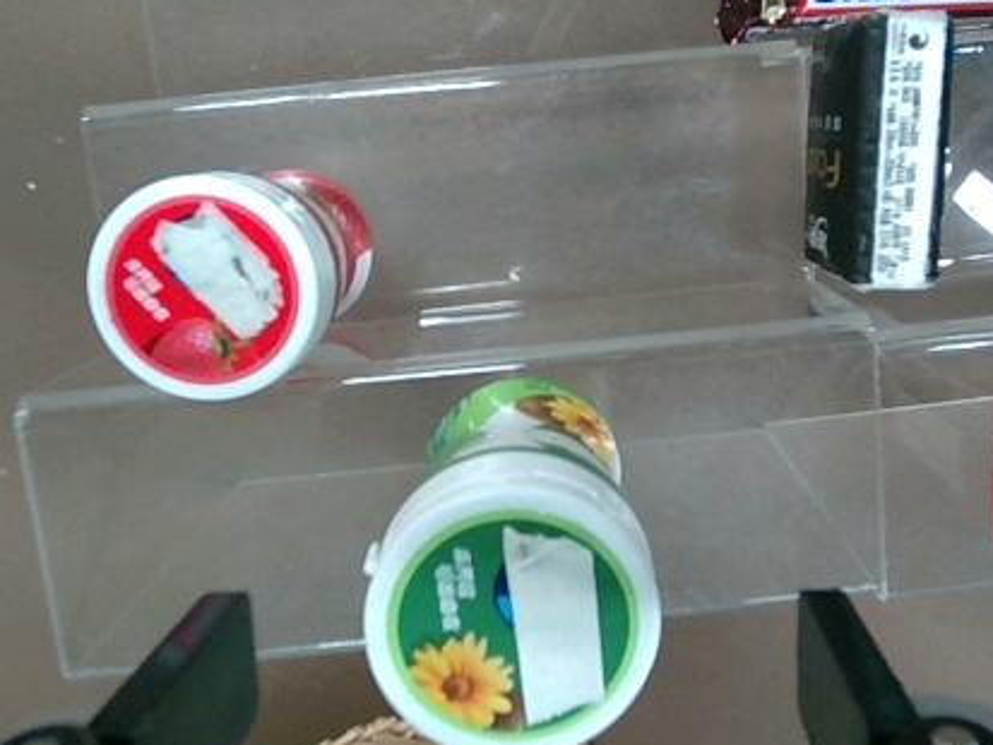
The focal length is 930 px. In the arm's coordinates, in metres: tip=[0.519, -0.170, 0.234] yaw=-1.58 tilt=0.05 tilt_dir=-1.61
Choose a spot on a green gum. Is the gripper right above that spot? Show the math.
Green gum: at (513, 602)
Going straight down, the gripper lands at: (531, 572)
Error right in the picture: about -0.003 m
Error up in the picture: about -0.006 m
Picture right, in the arm's axes = (cos(yaw), sin(yaw)) = (cos(-1.58), sin(-1.58)) = (-0.009, -1.000)
Picture up, in the arm's axes = (-sin(yaw), cos(yaw)) = (1.000, -0.009)
Move = error right * picture right + error up * picture up = -0.003 * (-0.009, -1.000) + (-0.006) * (1.000, -0.009) = (-0.006, 0.003) m
Target = tip + move = (0.519, -0.170) + (-0.006, 0.003) = (0.513, -0.167) m
Distance to move = sqrt((-0.006)^2 + 0.003^2) = 0.007 m
Lined up (within 0.02 m)? 0.007 < 0.02, so yes
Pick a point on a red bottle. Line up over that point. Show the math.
Red bottle: at (219, 277)
Going straight down, the gripper lands at: (531, 572)
Error right in the picture: about -0.072 m
Error up in the picture: about 0.047 m
Picture right, in the arm's axes = (cos(yaw), sin(yaw)) = (cos(-1.58), sin(-1.58)) = (-0.009, -1.000)
Picture up, in the arm's axes = (-sin(yaw), cos(yaw)) = (1.000, -0.009)
Move = error right * picture right + error up * picture up = -0.072 * (-0.009, -1.000) + 0.047 * (1.000, -0.009) = (0.048, 0.072) m
Target = tip + move = (0.519, -0.170) + (0.048, 0.072) = (0.567, -0.098) m
Distance to move = sqrt(0.048^2 + 0.072^2) = 0.087 m
Already lined up (within 0.02 m)? 0.087 >= 0.02, so no
